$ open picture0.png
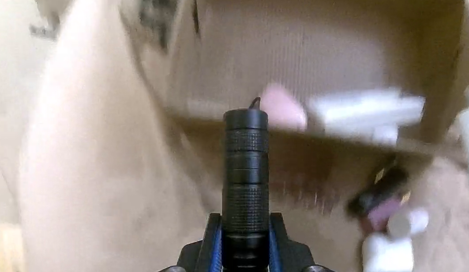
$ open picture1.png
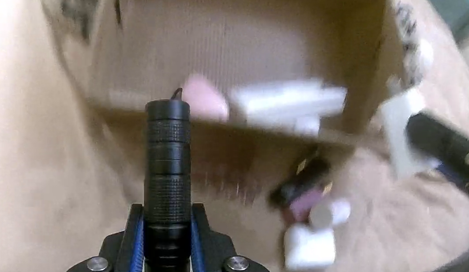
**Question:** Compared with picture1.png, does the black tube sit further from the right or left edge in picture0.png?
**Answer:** Left

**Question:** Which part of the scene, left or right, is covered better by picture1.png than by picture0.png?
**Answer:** Right

